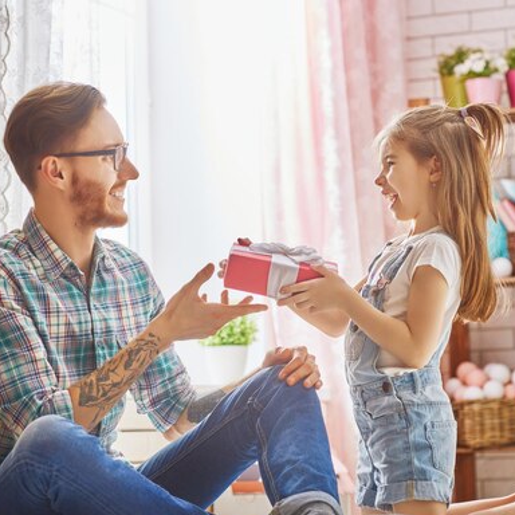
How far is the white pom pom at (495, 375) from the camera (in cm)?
426.6
